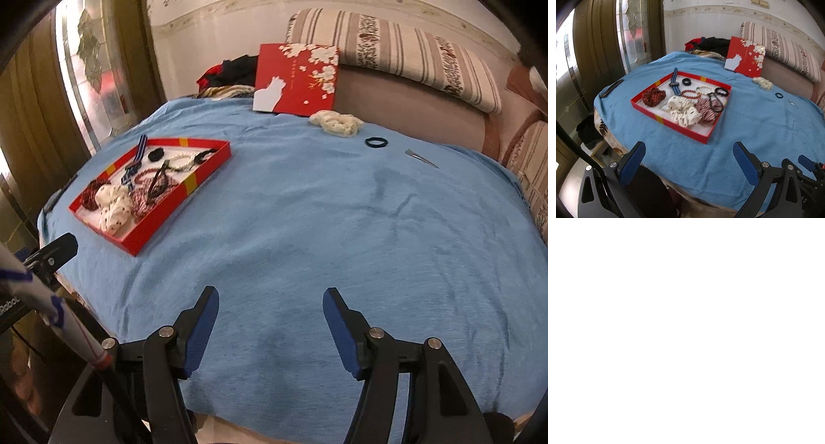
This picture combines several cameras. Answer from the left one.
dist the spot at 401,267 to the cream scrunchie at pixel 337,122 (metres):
0.372
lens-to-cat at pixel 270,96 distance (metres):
0.518
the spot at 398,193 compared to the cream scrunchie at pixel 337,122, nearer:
spot at 398,193
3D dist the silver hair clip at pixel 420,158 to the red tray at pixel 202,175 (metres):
0.454
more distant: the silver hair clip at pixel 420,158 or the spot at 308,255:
silver hair clip at pixel 420,158
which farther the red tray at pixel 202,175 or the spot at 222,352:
red tray at pixel 202,175
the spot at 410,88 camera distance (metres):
0.408
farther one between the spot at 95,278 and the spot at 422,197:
spot at 422,197
